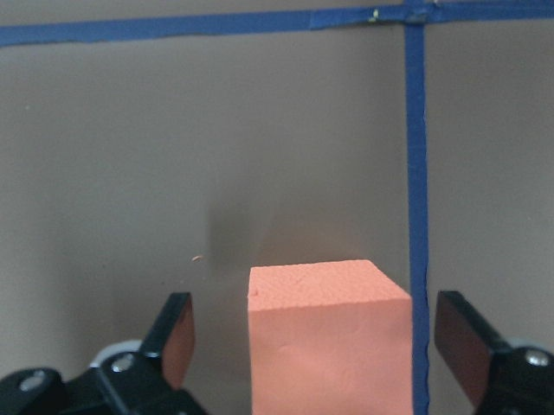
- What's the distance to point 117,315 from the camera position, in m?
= 0.189
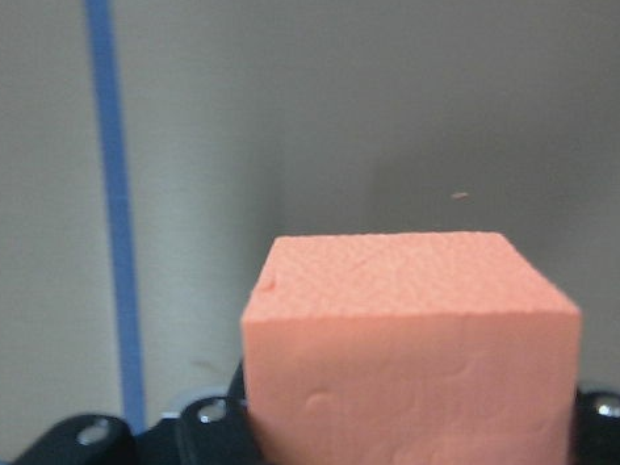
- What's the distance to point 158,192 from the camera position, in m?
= 0.256
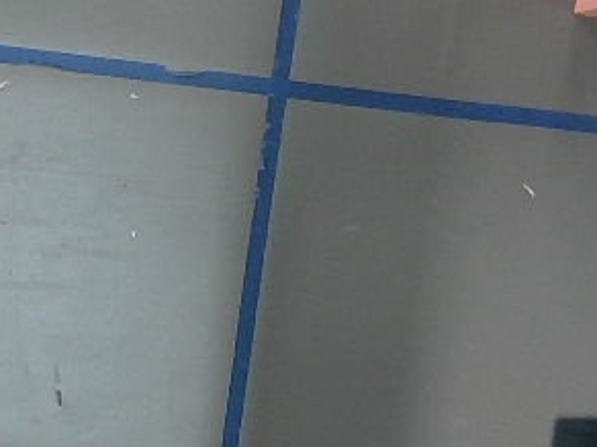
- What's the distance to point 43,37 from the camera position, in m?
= 0.504
